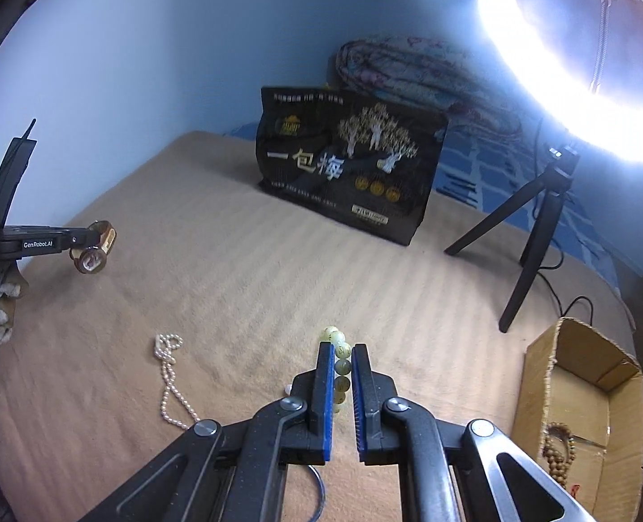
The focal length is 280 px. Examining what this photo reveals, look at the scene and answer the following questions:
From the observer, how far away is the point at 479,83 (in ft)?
2.169

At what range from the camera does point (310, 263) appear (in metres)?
0.296

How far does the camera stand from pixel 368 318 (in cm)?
25.0

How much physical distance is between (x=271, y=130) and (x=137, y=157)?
1.088ft

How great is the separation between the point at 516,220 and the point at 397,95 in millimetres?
676

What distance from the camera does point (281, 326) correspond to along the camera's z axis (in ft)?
0.786

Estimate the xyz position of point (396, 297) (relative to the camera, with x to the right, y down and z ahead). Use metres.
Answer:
(0.076, 0.036, 0.270)

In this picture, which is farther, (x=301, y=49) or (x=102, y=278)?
(x=301, y=49)

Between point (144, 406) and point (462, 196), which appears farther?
point (462, 196)

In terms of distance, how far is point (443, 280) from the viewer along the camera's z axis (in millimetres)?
290

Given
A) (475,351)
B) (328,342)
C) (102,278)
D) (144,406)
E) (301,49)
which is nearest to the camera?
(328,342)

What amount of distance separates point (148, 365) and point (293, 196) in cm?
27.7

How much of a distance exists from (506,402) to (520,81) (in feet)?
3.094

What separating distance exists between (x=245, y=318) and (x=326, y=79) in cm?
101.6

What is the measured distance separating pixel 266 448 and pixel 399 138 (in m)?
0.299

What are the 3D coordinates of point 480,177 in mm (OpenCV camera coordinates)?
(363, -199, 541)

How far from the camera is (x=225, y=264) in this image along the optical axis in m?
0.289

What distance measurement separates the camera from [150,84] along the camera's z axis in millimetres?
385

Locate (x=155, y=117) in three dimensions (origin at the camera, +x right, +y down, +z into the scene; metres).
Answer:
(-0.346, -0.301, 0.440)

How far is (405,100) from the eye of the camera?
83.9 centimetres

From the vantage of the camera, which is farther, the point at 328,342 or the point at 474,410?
the point at 474,410

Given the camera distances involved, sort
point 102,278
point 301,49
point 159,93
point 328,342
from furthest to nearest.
1. point 301,49
2. point 159,93
3. point 102,278
4. point 328,342

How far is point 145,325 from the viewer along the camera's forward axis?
22.7cm
